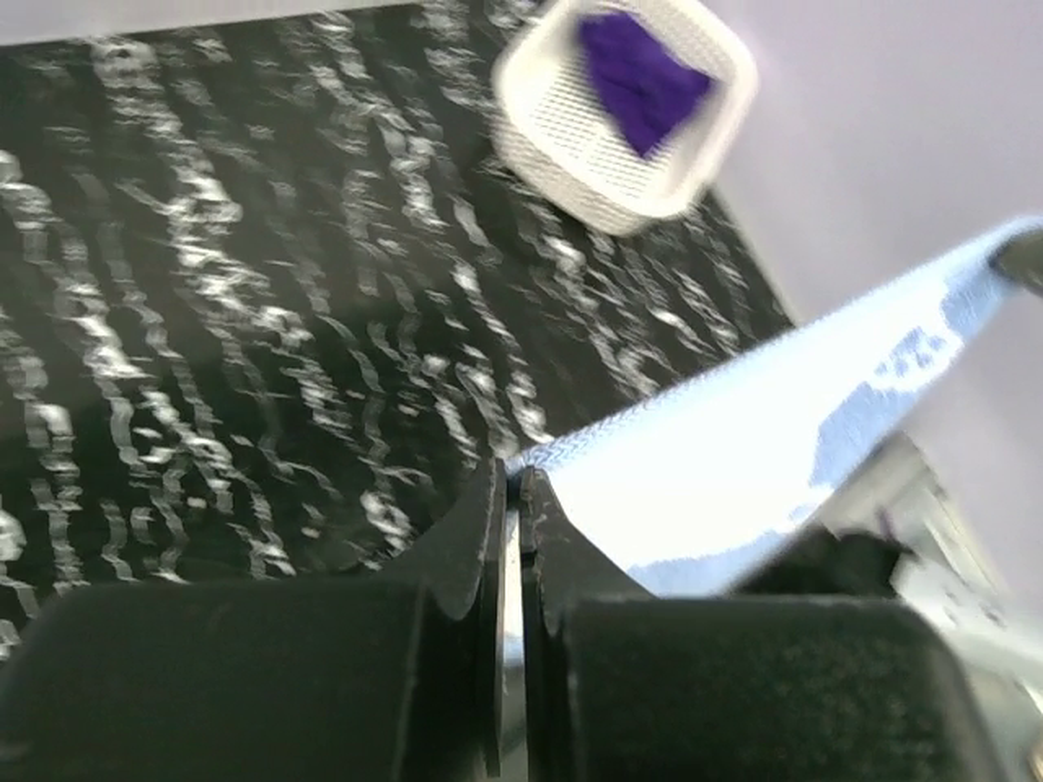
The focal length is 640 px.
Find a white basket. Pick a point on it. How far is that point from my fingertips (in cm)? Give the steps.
Where the fingertips would meet: pixel (515, 479), depth ~ 14.9 cm
White basket: pixel (536, 155), depth ~ 65.6 cm
Ahead = object depth - fingertip depth = 65.6 - 14.9 = 50.7 cm
Right of the fingertips ~ 1.5 cm
Down from the fingertips ~ -26.9 cm
Distance = sqrt(ahead**2 + right**2 + down**2) = sqrt(50.7**2 + 1.5**2 + (-26.9)**2) = 57.4 cm
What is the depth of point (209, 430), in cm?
51.6
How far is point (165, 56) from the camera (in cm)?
60.2
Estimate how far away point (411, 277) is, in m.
0.625
